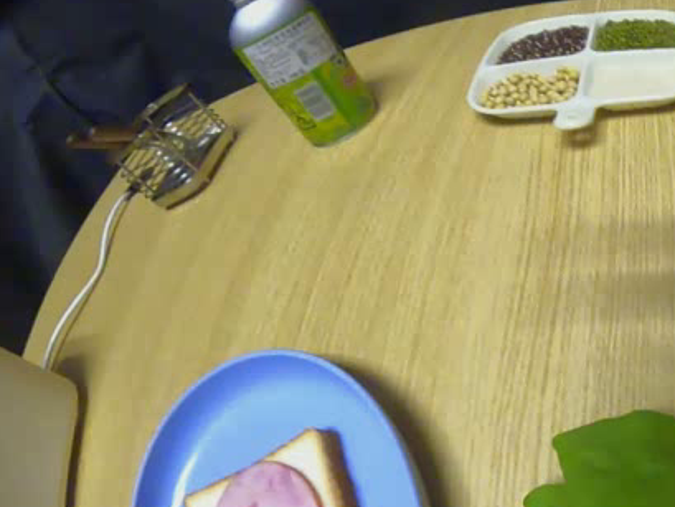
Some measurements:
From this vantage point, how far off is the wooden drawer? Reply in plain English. No wooden drawer in view, so I can't say.
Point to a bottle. (302, 60)
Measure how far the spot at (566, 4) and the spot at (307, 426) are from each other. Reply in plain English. Best guess: 19.6 inches.
